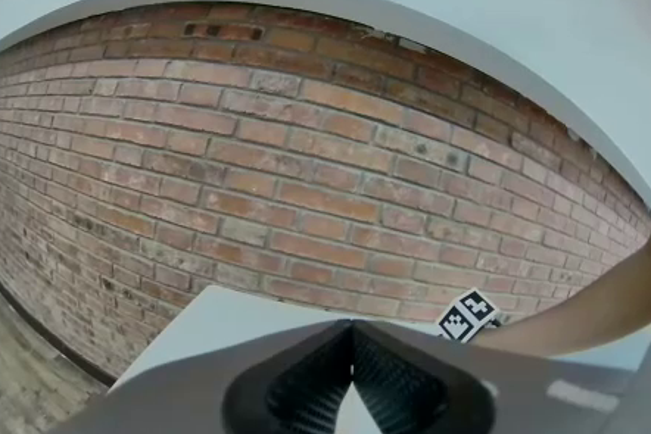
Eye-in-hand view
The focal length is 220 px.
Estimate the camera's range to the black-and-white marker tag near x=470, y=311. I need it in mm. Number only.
322
